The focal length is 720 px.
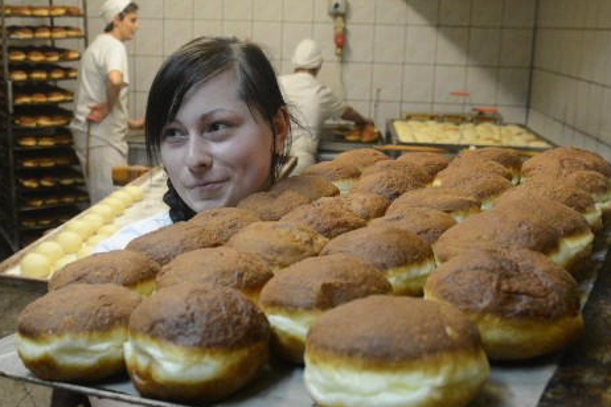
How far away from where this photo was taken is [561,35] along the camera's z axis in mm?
4340

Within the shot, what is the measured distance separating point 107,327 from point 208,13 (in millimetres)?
4668

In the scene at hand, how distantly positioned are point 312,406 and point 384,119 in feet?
15.3

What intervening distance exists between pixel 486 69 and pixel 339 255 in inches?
182

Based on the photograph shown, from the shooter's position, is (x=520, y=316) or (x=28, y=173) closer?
(x=520, y=316)

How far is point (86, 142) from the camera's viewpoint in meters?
4.77

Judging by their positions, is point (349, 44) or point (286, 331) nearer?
point (286, 331)

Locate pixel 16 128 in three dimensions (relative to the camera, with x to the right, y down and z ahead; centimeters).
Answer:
(-194, -50, 466)

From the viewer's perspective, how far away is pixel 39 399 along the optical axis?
309 centimetres

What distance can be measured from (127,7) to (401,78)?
1.97 metres

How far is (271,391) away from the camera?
0.70m

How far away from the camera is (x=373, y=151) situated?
153cm

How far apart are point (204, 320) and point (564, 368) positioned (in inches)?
13.2

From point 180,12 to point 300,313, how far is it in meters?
4.68

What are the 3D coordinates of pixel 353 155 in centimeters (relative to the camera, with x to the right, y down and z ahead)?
(9, -10, 148)

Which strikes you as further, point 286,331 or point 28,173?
point 28,173

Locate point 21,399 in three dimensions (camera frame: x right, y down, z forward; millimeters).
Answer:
(-1233, 855, 3076)

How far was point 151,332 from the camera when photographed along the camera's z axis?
0.67 m

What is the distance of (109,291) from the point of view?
76 cm

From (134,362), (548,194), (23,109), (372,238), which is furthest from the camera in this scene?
(23,109)

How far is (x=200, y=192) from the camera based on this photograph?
3.84 ft

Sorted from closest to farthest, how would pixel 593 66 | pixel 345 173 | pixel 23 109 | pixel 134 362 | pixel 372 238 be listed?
1. pixel 134 362
2. pixel 372 238
3. pixel 345 173
4. pixel 593 66
5. pixel 23 109

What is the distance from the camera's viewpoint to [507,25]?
5.09 meters
